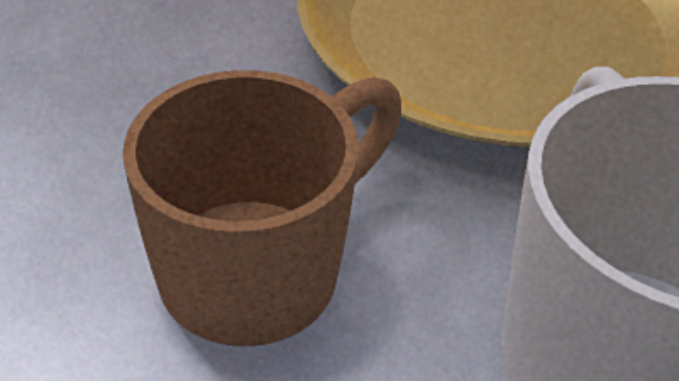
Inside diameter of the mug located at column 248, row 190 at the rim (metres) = 0.068
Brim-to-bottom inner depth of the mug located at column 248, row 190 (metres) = 0.059
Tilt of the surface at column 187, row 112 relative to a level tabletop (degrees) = 87
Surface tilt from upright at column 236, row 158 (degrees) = 5
